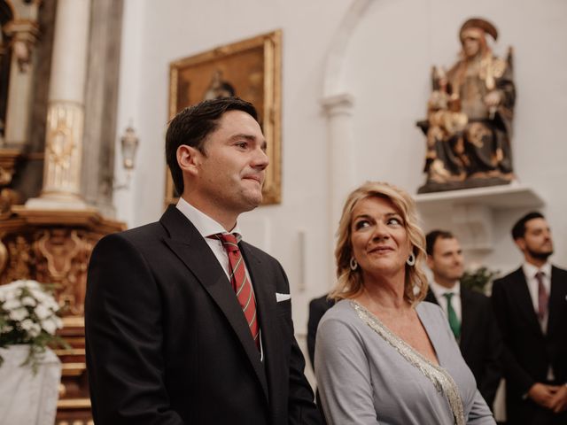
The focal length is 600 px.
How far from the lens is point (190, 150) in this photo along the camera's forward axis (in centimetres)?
215

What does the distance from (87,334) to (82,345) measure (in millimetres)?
5263

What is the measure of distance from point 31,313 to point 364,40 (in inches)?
215

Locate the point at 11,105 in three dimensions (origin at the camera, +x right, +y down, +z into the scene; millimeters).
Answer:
(-3816, -1500, 8484)

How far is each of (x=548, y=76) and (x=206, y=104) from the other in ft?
17.4

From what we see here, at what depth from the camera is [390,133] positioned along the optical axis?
737 cm

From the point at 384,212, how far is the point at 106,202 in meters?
6.48

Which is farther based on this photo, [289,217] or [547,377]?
[289,217]

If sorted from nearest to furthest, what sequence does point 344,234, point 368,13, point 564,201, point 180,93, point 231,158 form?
point 231,158
point 344,234
point 564,201
point 368,13
point 180,93

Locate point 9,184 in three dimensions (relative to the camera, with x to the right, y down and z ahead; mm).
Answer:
(-3736, -380, 8227)

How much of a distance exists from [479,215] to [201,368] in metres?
4.93

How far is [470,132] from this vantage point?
6.23 meters

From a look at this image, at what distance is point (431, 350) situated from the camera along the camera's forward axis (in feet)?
8.00

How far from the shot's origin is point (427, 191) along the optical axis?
6324mm

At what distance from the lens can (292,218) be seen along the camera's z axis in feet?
25.8

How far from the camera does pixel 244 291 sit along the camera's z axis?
6.80ft

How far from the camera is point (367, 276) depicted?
2559 mm

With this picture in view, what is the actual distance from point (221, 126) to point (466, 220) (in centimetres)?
465

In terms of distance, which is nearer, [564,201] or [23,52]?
[564,201]

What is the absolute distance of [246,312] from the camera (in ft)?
6.65

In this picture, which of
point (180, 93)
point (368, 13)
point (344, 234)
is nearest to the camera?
point (344, 234)

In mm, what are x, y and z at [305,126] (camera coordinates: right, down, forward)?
(288, -1145, 8000)

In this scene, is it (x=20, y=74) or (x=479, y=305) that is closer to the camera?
(x=479, y=305)
